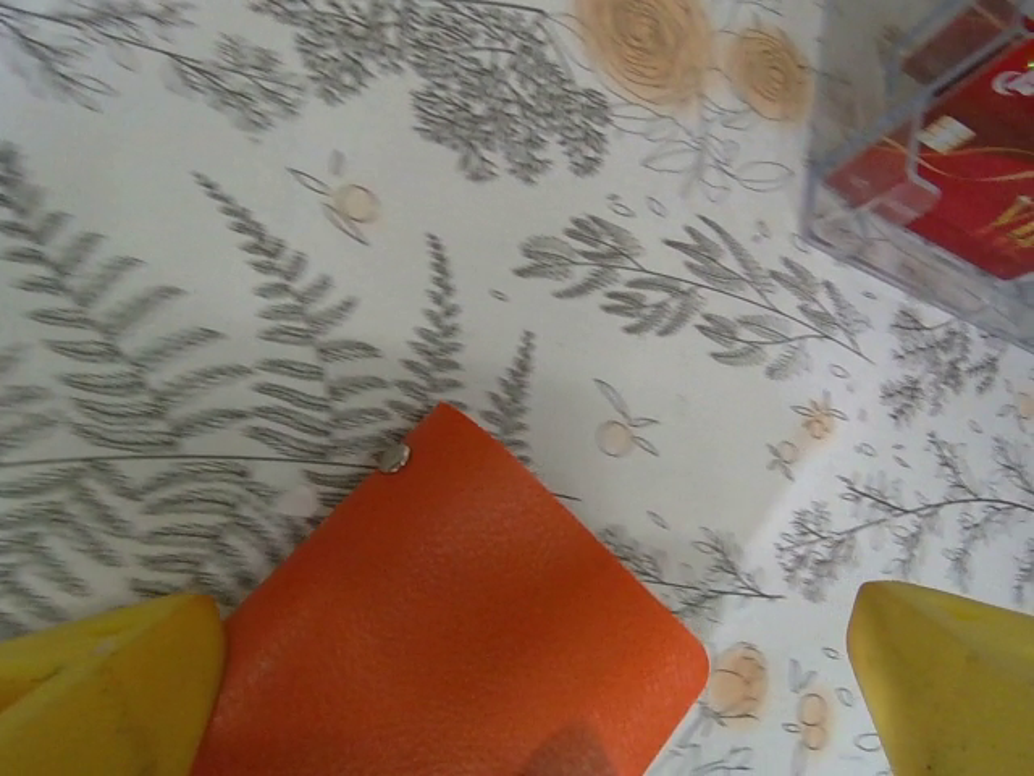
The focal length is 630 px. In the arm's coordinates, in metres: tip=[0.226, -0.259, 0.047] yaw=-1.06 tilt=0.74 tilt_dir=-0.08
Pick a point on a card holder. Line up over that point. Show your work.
Card holder: pixel (461, 632)
Where the gripper would land: (496, 603)
Error right in the picture ≈ -0.006 m
Error up in the picture ≈ -0.005 m
Picture right, in the arm's axes = (cos(yaw), sin(yaw)) = (cos(-1.06), sin(-1.06)) = (0.489, -0.872)
Picture up, in the arm's axes = (-sin(yaw), cos(yaw)) = (0.872, 0.489)
Move = error right × picture right + error up × picture up = -0.006 × (0.489, -0.872) + (-0.005) × (0.872, 0.489) = (-0.007, 0.003) m
Target = tip + move = (0.226, -0.259) + (-0.007, 0.003) = (0.219, -0.256) m
Distance to move = √((-0.007)² + 0.003²) = 0.008 m
Lined up before the move (within 0.02 m)? 0.008 < 0.02, so yes
